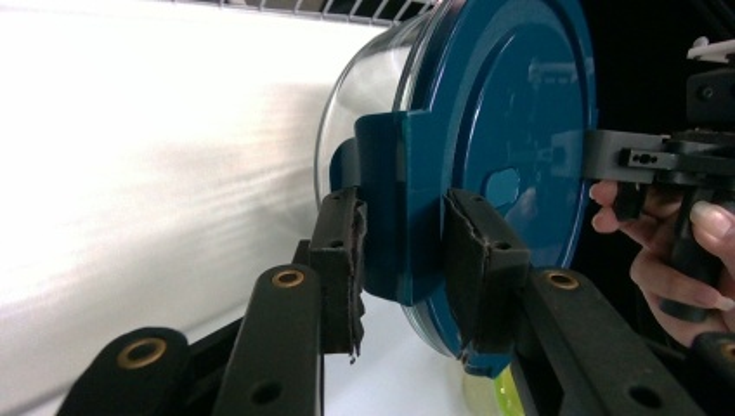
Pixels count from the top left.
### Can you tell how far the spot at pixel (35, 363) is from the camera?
In this image, the depth of the spot at pixel (35, 363) is roughly 0.238 metres.

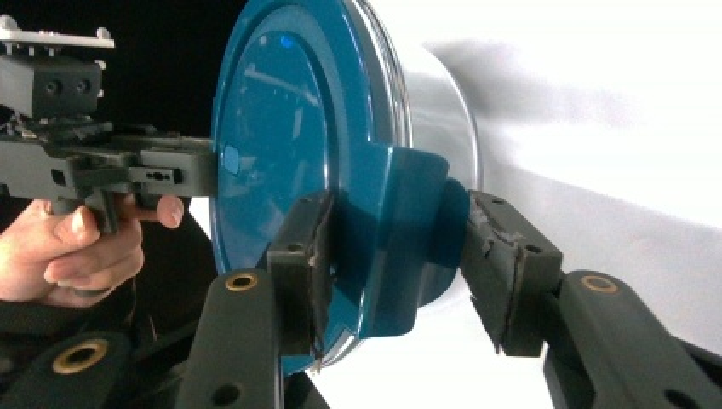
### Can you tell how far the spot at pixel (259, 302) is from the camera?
In this image, the depth of the spot at pixel (259, 302) is roughly 0.064 metres.

